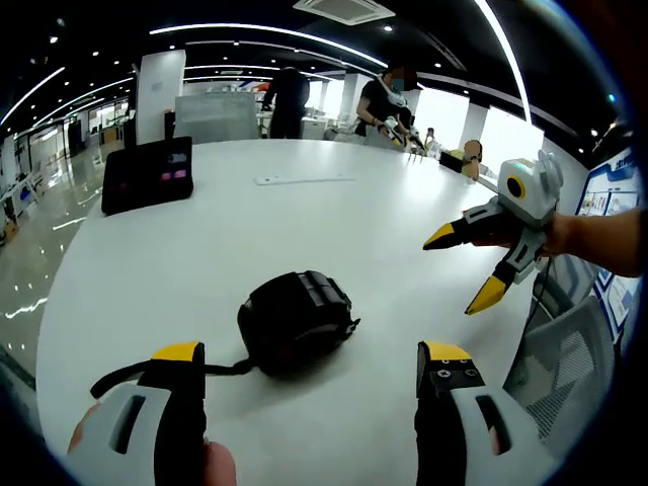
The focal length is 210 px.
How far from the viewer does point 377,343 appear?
0.207 m

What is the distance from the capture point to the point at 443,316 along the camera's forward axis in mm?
245

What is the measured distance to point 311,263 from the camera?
11.66 inches

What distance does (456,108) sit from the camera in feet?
12.443

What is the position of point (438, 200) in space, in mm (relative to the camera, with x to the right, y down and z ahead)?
(424, -158, 654)

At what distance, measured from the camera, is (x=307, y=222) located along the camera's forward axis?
38.4 cm

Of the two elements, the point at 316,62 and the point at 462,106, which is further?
the point at 316,62

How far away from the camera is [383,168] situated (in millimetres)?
855

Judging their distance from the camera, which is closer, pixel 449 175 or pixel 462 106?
pixel 449 175

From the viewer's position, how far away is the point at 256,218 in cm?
36.9

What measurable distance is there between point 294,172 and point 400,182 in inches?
15.40

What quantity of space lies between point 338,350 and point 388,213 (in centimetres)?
36.1

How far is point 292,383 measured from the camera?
16.3 centimetres

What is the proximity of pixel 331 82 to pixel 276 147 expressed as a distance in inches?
254.07

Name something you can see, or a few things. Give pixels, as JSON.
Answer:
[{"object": "thin black strap", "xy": [112, 379]}]

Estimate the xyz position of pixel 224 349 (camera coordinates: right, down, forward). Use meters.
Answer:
(-0.090, 0.100, 0.175)

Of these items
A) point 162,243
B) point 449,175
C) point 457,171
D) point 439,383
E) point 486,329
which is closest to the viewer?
point 439,383

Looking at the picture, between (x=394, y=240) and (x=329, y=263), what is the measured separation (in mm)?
153
